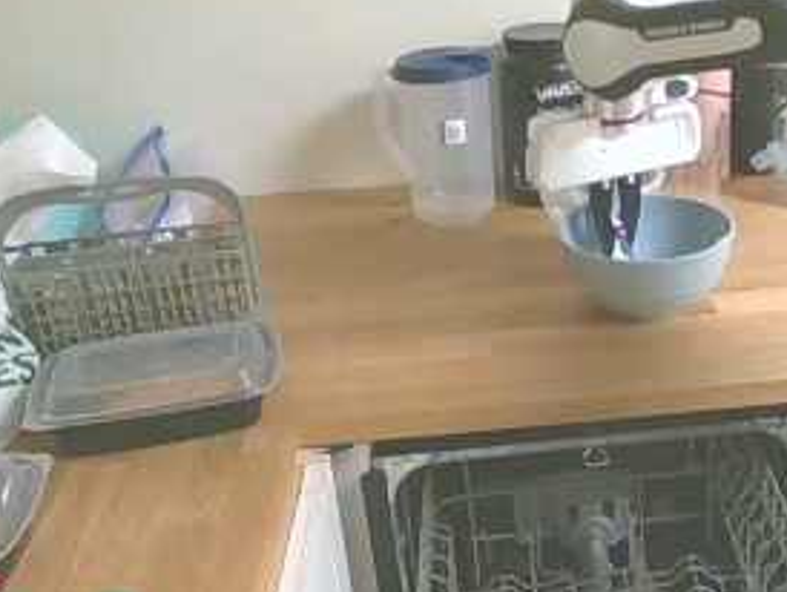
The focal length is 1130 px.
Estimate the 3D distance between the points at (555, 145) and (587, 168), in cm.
4.9
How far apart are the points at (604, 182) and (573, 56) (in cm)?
22.1
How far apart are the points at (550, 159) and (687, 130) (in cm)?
16.7
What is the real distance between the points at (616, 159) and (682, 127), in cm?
8.5
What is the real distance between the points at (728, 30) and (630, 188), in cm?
33.9
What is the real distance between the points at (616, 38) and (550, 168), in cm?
21.5
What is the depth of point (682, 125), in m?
1.24
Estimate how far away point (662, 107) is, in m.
1.20
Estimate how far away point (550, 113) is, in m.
1.18
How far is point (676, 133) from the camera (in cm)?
123.7
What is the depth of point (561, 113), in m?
1.18
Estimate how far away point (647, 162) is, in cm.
123.5
